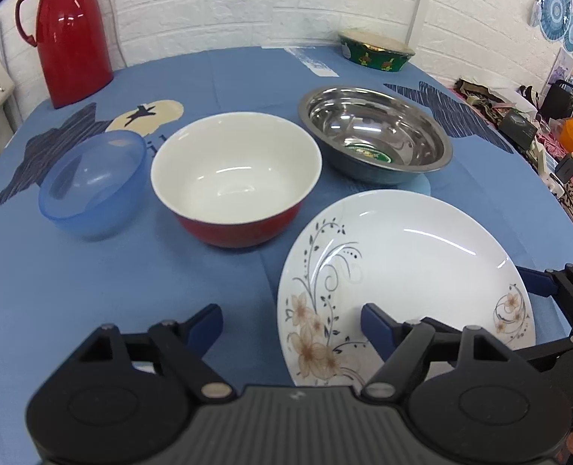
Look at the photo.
more remote of the spot at [445, 168] and the spot at [274, 168] - The spot at [445, 168].
distance from the spot at [445, 168] to the spot at [278, 206] - 7.8 inches.
dist the spot at [264, 305] to the spot at [274, 168] - 4.0 inches.
